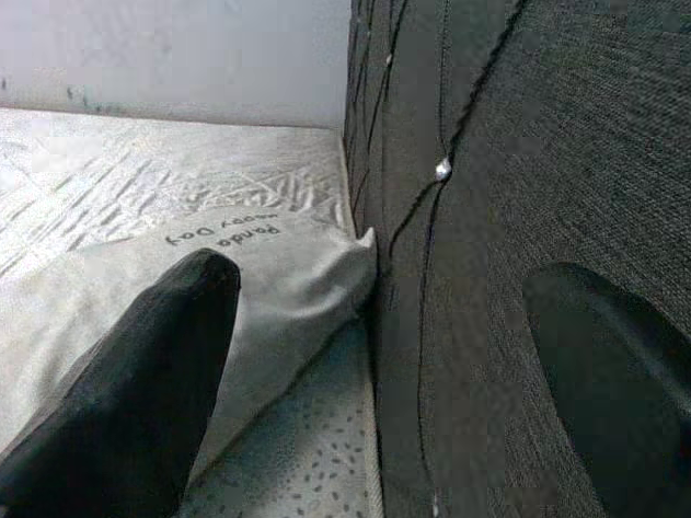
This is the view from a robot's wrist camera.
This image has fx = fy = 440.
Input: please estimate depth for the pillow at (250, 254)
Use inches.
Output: Roughly 20.5 inches from the viewpoint.
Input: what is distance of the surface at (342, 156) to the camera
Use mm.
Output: Its depth is about 1208 millimetres.
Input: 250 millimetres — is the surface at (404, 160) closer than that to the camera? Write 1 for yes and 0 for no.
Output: 0
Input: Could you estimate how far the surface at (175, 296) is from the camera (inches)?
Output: Looks like 2.9 inches.
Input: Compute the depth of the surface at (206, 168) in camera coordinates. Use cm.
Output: The camera is 109.7 centimetres from the surface at (206, 168).
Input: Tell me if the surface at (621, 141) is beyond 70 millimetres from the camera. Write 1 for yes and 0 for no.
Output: 1
